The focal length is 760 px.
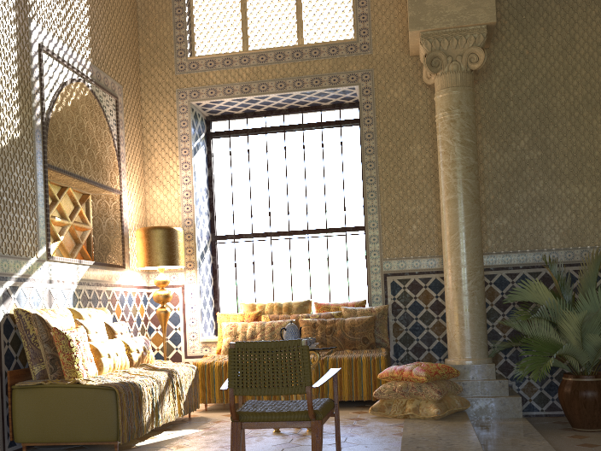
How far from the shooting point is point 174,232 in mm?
11597

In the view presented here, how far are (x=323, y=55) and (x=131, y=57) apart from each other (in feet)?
10.4

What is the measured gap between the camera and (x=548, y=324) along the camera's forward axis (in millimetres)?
10162

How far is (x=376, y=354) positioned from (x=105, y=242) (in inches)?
172

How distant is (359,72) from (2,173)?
617cm

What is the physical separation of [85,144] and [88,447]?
4316 millimetres

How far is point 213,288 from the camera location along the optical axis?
13396mm

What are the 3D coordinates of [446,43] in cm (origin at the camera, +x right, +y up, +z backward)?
(209, 259, -1120)

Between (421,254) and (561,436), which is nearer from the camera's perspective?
(561,436)

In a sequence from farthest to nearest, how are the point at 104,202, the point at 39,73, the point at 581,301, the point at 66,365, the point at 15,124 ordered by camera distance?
the point at 104,202 → the point at 581,301 → the point at 39,73 → the point at 15,124 → the point at 66,365

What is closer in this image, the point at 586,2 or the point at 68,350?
the point at 68,350

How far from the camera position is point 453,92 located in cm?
1121

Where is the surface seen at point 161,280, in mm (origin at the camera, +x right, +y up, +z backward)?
(-2153, -853, -11639)

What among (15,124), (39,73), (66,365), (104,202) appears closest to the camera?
(66,365)

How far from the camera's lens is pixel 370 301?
39.4ft

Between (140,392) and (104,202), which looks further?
(104,202)

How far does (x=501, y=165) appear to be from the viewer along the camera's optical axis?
11.9m

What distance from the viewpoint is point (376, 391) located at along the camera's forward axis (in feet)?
31.6

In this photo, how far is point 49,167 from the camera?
30.8 ft

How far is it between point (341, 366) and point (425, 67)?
4473 mm

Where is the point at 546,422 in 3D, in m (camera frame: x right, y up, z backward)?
(3.58, -2.85, -10.87)

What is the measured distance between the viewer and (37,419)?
781 cm

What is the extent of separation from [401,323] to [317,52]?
180 inches
